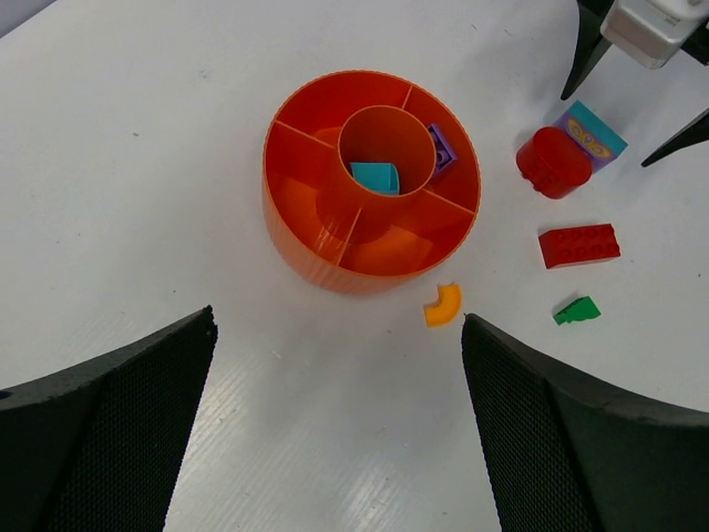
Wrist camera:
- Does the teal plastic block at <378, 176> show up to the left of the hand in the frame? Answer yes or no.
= no
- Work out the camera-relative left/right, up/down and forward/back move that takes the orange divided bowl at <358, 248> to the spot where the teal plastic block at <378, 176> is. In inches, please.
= right: 0.5, then up: 1.9, then back: 1.7
